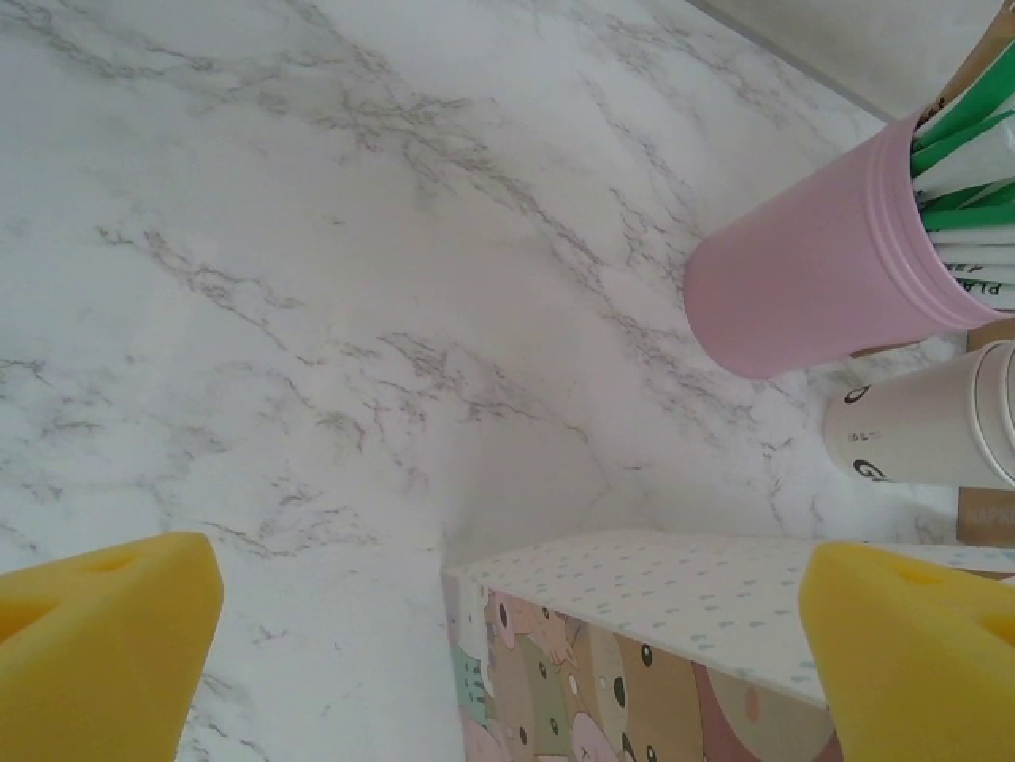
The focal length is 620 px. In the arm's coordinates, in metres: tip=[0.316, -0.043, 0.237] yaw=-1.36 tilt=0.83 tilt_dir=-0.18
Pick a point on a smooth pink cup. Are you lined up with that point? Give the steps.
Smooth pink cup: at (830, 270)
Where the gripper would land if it went straight down: (332, 541)
Gap right in the picture ≈ 0.222 m
Gap up in the picture ≈ 0.137 m
Picture right, in the arm's axes = (cos(yaw), sin(yaw)) = (cos(-1.36), sin(-1.36)) = (0.209, -0.978)
Picture up, in the arm's axes = (-sin(yaw), cos(yaw)) = (0.978, 0.209)
Move = gap right × picture right + gap up × picture up = 0.222 × (0.209, -0.978) + 0.137 × (0.978, 0.209) = (0.180, -0.188) m
Goal = tip + move = (0.316, -0.043) + (0.180, -0.188) = (0.496, -0.231) m
Length of the move = √(0.180² + (-0.188)²) = 0.260 m
Lined up (within 0.02 m)? 0.260 ≥ 0.02, so no
